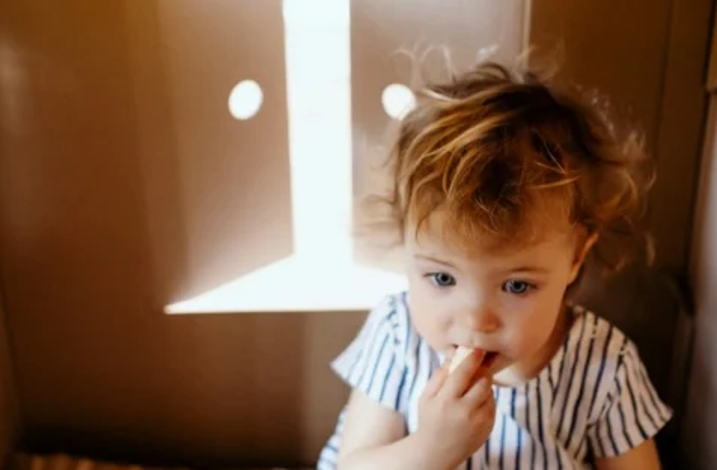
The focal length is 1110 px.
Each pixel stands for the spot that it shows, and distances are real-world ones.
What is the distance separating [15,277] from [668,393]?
0.65 m

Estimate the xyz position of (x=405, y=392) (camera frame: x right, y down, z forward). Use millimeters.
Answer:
(39, 130, 921)

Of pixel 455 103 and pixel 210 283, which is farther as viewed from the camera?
pixel 210 283

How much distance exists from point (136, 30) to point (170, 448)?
17.5 inches

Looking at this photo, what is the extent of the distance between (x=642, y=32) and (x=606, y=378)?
0.30 meters

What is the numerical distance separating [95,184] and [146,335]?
0.16m

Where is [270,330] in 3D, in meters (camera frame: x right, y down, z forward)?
(-0.09, 0.09, 1.08)

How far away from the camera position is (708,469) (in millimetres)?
1040

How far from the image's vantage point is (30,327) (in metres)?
1.08

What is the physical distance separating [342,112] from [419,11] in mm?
123

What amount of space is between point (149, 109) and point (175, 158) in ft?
0.17

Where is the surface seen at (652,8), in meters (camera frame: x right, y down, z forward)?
(0.25, -0.20, 0.95)

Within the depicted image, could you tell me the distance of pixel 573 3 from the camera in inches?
37.4

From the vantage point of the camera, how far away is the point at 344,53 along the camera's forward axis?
3.31ft

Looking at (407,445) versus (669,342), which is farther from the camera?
(669,342)

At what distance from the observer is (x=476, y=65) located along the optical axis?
0.94 meters

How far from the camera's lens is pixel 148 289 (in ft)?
3.49

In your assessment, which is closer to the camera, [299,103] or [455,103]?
[455,103]

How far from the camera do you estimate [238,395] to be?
3.67 feet

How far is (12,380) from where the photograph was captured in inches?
43.5

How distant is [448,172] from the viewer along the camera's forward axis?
0.78 m
